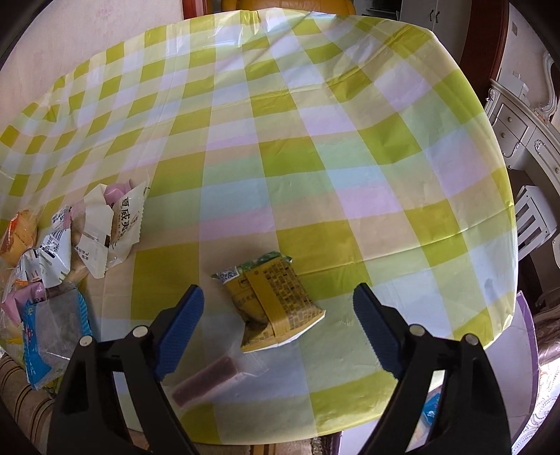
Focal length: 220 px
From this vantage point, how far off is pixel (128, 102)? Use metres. about 0.293 metres
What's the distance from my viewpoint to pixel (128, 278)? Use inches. about 5.2 inches
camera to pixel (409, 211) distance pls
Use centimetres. about 16.5 centimetres
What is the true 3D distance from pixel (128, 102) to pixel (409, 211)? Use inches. about 19.5 inches
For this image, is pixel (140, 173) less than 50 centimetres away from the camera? yes
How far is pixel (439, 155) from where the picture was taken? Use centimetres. about 16.3 centimetres
